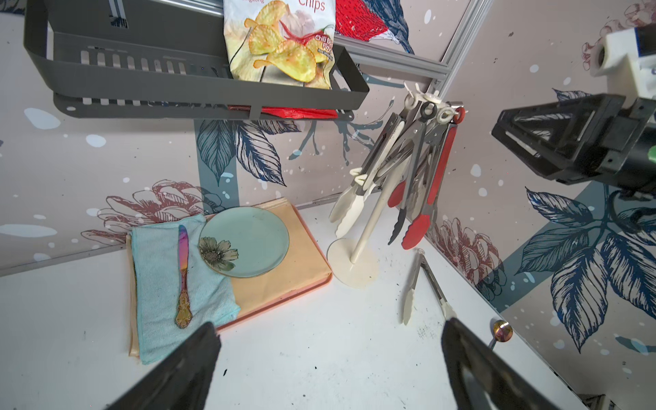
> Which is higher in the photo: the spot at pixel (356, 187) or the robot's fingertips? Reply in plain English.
In the photo, the spot at pixel (356, 187) appears higher than the robot's fingertips.
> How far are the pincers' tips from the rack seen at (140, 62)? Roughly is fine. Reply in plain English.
From the end effector fingertips to the rack seen at (140, 62) it is 38 cm.
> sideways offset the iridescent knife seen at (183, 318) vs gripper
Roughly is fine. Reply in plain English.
Measured left/right from the fingertips, the iridescent knife seen at (183, 318) sits 25 cm left.
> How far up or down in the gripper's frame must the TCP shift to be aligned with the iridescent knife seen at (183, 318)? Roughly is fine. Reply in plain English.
For the arm to point straight at the iridescent knife seen at (183, 318), its up/down shift in the tool frame is 26 cm down.
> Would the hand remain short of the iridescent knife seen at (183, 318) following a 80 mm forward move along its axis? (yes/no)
yes
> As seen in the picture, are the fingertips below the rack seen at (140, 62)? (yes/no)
Yes.
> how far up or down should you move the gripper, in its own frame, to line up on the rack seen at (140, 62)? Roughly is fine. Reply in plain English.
In the tool frame, the vertical correction needed to align with the rack seen at (140, 62) is 10 cm up.
